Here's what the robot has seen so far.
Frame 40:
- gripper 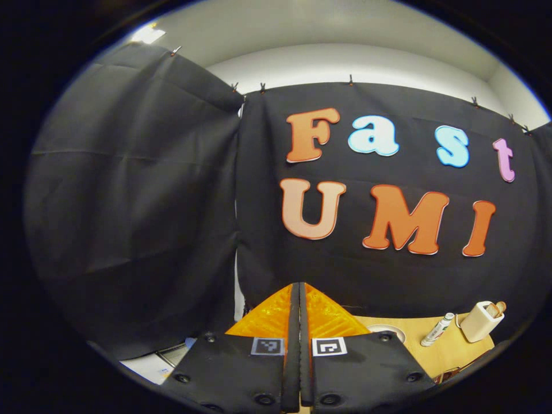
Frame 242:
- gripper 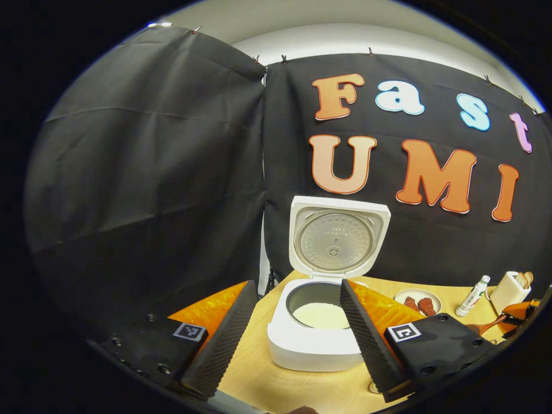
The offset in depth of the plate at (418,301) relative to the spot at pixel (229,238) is -0.485 m.
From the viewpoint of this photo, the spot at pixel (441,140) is 0.470 m away.
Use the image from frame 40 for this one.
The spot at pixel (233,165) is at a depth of 1.108 m.
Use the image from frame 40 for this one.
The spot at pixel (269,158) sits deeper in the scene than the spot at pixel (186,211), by 0.279 m.
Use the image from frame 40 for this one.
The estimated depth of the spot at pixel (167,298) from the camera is 0.625 m.
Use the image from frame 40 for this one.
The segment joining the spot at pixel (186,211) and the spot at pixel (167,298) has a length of 0.464 m.
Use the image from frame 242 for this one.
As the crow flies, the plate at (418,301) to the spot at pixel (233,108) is 1.276 m.
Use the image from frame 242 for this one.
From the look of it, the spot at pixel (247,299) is 0.121 m from the camera.
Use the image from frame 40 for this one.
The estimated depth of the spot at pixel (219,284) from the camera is 0.991 m.
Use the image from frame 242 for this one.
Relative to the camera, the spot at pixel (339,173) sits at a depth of 0.828 m.
